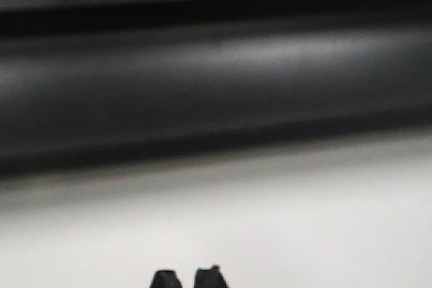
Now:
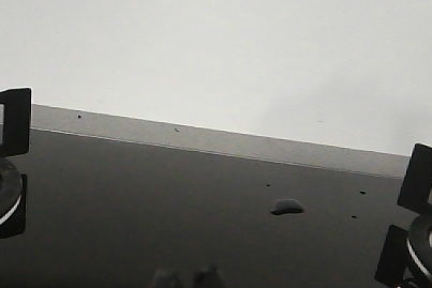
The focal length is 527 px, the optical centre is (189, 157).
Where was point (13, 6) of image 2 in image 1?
out of view
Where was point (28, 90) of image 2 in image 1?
out of view
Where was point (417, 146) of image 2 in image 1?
out of view
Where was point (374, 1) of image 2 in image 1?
[271, 284]
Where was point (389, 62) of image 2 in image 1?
out of view
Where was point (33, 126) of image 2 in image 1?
out of view
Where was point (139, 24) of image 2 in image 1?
out of view
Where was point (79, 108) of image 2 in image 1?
out of view
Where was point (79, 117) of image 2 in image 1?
out of view
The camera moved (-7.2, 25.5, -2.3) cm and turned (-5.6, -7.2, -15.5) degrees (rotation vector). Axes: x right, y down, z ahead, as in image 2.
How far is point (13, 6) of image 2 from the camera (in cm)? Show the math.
Same point in image 1: out of view, so can't triangulate
Depth ≈ 53.2 cm
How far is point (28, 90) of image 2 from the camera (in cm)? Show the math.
Same point in image 1: out of view, so can't triangulate
Depth ≈ 37.3 cm
